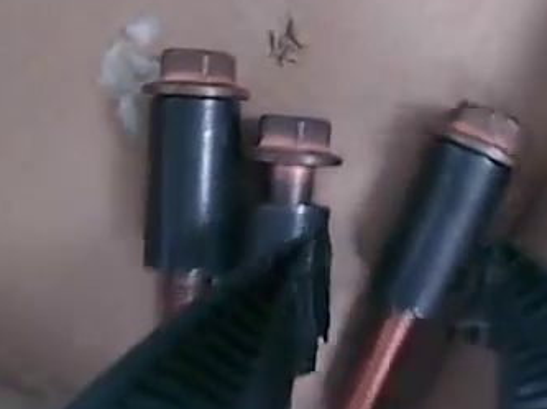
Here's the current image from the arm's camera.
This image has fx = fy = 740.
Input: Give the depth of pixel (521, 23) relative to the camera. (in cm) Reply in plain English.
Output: The camera is 16.2 centimeters from pixel (521, 23).
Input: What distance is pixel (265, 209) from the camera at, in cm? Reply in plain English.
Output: Approximately 14.8 centimeters.
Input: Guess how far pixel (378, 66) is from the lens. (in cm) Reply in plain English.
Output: Maybe 16.3 centimeters.
